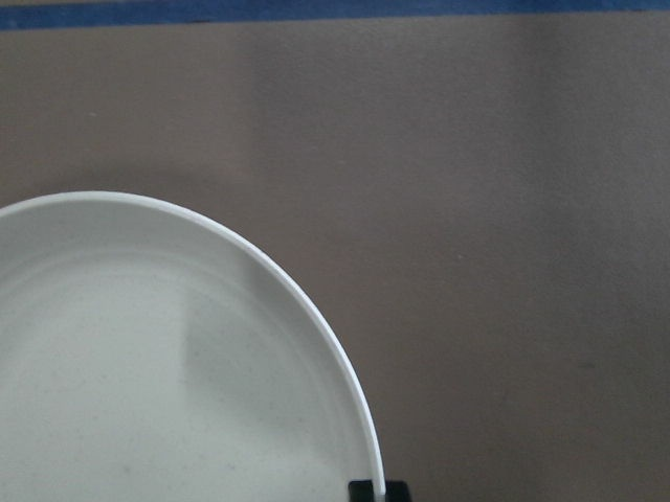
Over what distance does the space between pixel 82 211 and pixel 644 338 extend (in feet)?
0.688

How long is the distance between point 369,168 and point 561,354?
10.1 cm

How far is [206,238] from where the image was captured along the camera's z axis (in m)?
0.177

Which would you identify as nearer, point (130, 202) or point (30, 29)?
point (130, 202)

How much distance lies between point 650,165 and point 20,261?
0.775 ft

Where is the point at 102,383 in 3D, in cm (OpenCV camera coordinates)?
(-9.0, 5.1, 18.6)

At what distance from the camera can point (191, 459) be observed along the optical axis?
182 mm

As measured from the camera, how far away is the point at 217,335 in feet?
0.600

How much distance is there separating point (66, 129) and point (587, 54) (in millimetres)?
205

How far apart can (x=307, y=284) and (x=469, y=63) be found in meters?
0.105

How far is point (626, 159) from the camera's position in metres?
0.181

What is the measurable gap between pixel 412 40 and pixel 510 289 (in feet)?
0.336

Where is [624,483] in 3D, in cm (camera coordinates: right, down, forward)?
(10.8, 8.8, 18.0)

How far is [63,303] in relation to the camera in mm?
185

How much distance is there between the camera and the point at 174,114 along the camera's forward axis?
19.2 centimetres

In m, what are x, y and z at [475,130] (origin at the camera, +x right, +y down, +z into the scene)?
(0.053, -0.046, 0.185)

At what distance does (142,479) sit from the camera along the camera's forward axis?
182 mm

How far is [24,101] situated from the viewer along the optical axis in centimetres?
19.6

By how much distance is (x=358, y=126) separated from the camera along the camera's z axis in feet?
0.615
